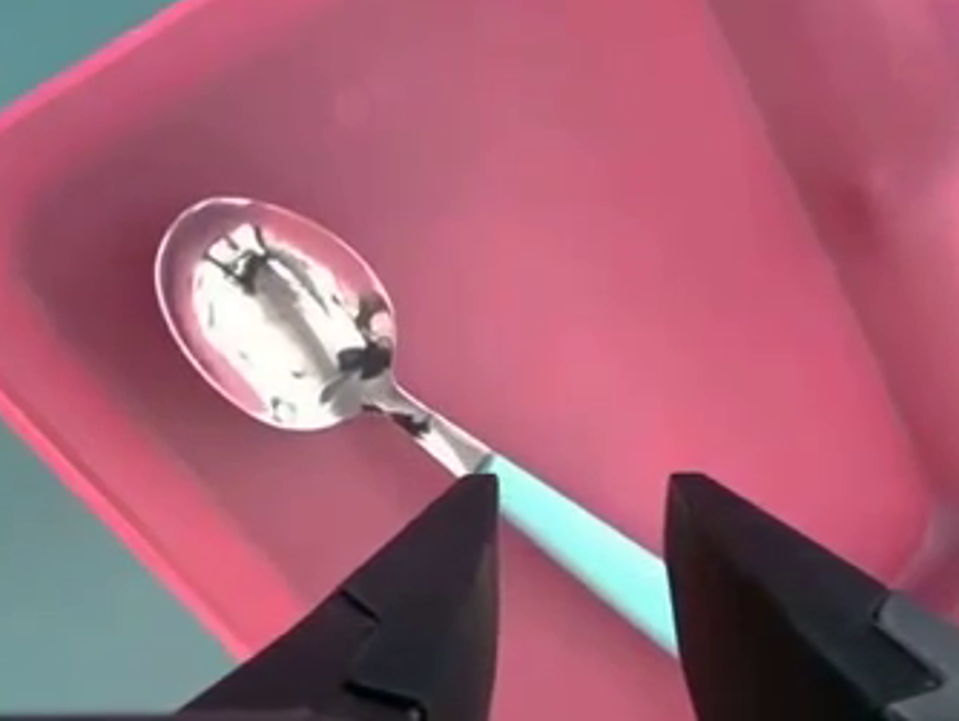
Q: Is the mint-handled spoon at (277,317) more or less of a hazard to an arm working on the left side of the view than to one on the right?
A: more
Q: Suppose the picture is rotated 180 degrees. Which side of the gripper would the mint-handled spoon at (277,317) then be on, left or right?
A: right
